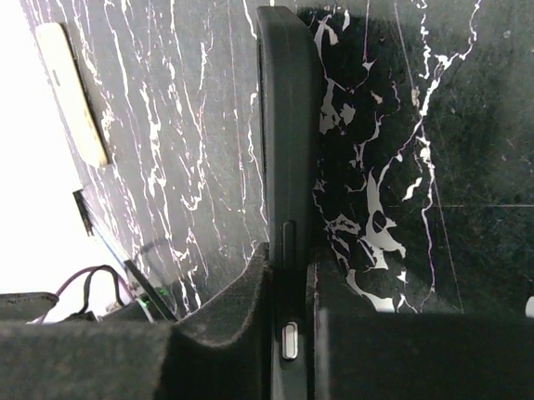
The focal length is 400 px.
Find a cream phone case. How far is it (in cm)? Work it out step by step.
Pixel: (52, 41)
Endpoints: (46, 23), (95, 166)
Apparent span = √((95 − 46)² + (166 − 23)²) = 151 px
True span ≈ 15.4 cm
Depth = focal length × true span ÷ apparent span = 400 × 15.4 ÷ 151 = 40.8 cm
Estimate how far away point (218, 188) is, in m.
0.250
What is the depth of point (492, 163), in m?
0.109
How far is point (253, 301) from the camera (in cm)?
8.9
